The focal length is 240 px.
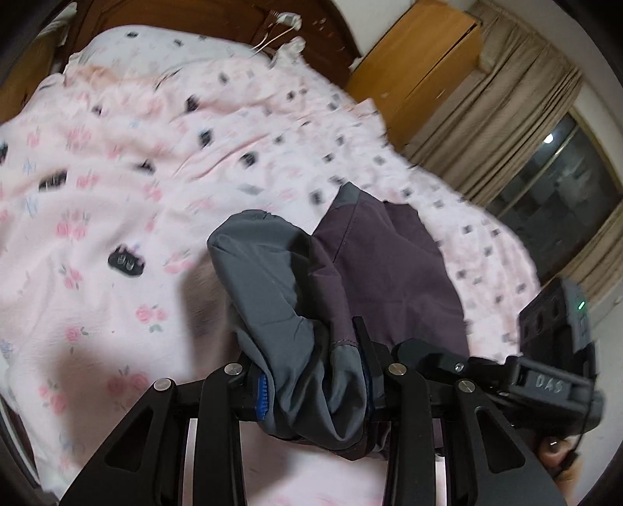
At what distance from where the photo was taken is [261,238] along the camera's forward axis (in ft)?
0.456

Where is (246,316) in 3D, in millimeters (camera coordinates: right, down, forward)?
(-28, 22, 98)

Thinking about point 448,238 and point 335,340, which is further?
point 448,238

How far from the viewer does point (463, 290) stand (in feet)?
1.810

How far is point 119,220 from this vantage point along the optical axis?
135mm

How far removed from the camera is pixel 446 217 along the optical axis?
613mm

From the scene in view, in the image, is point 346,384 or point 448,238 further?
point 448,238

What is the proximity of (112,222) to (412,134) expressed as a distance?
6.736ft

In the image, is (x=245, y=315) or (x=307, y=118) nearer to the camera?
(x=245, y=315)

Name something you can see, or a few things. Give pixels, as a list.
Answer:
- grey-and-purple garment (350,280)
- headboard (217,19)
- flowered bedspread (97,194)

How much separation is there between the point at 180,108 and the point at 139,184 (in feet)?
0.560

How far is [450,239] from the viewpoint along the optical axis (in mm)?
607

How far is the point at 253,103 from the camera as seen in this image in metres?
0.429

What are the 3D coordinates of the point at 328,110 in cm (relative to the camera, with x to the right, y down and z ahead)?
(5.2, -48.1, 63.9)

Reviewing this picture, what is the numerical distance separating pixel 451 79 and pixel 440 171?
2.575ft

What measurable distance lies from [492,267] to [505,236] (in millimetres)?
177

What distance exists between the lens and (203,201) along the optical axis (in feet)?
0.679

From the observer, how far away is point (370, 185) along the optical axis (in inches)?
22.48
